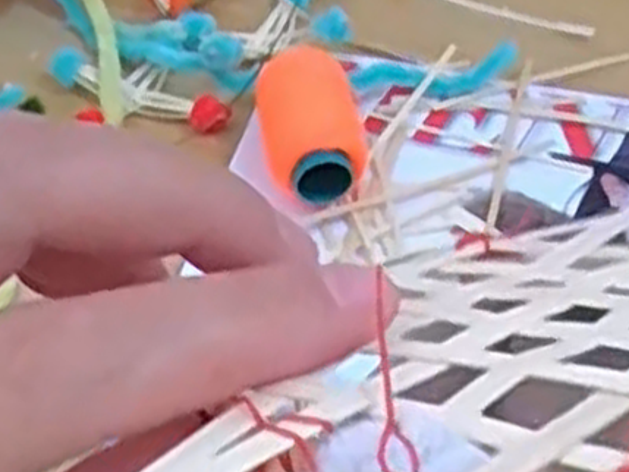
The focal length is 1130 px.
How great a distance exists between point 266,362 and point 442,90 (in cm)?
26.2

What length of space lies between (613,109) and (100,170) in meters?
0.28

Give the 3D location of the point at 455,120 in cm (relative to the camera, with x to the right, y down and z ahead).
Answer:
(4.8, -3.9, 38.7)

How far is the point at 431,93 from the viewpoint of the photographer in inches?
15.29

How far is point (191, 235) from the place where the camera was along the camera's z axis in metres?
0.15

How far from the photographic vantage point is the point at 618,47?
42.3 cm

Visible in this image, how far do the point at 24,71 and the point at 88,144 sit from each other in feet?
0.96

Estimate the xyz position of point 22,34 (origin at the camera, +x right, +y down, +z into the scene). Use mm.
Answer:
(-114, -79, 431)

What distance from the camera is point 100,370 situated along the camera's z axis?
0.434 ft

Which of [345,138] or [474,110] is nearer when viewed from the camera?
[345,138]

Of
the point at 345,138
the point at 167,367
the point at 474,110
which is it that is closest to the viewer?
the point at 167,367

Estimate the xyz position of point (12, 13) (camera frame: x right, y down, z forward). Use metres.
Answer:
(-0.119, -0.087, 0.434)

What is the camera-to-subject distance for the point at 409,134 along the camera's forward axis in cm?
38.0

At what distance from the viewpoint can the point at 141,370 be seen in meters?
0.13

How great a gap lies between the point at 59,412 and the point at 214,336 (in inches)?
0.82

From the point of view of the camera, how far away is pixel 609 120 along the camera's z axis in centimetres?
38.6

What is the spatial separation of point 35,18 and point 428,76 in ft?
0.52

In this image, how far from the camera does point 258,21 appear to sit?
42.4 cm

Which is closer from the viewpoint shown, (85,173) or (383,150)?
(85,173)

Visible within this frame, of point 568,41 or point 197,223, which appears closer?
point 197,223

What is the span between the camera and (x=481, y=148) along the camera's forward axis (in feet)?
1.25

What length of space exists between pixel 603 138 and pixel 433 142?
0.06 m

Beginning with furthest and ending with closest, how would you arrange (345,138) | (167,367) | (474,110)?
(474,110) → (345,138) → (167,367)
